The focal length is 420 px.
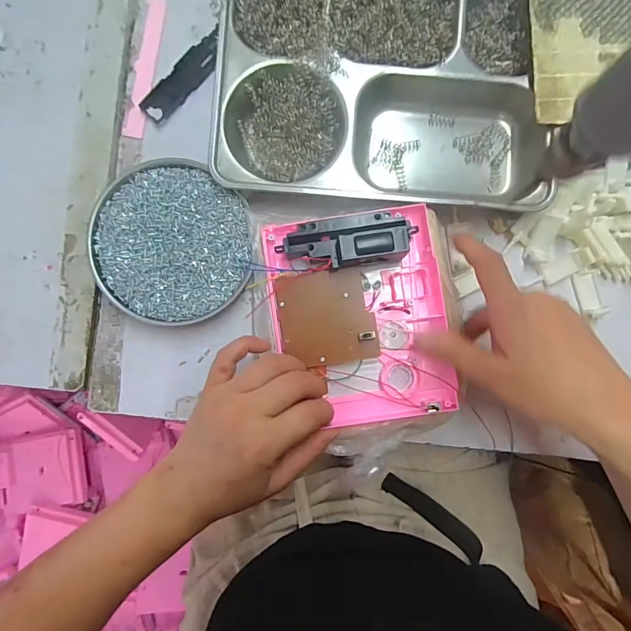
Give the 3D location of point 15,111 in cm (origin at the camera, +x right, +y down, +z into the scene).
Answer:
(-25.9, -17.6, 36.6)

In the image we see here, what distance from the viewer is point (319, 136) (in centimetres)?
35.1

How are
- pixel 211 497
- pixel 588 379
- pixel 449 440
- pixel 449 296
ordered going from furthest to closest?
pixel 449 440, pixel 449 296, pixel 211 497, pixel 588 379

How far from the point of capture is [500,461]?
476mm

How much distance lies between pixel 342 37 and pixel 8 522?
0.940 metres

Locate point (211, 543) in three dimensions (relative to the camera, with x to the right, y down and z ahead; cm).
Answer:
(-11.3, 24.8, 45.2)

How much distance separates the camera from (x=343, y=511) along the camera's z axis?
16.76 inches

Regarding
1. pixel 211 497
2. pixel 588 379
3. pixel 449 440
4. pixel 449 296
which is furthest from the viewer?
pixel 449 440

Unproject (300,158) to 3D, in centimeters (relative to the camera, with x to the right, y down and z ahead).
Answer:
(-1.3, -13.2, 35.5)

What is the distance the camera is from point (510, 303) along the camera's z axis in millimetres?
267

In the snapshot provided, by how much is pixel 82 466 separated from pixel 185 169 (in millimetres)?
653

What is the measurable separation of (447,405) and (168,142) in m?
0.325

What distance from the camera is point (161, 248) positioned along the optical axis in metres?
0.350

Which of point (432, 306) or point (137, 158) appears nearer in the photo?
point (432, 306)

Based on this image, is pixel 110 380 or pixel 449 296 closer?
pixel 449 296

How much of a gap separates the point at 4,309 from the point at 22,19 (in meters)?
0.253

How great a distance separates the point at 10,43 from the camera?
1.207 feet

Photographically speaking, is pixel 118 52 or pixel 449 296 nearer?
pixel 449 296

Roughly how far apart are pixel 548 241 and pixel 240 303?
273 mm

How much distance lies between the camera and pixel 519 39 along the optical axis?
0.361m

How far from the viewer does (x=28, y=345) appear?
355mm

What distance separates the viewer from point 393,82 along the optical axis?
0.365m

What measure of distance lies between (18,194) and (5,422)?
57.7 cm
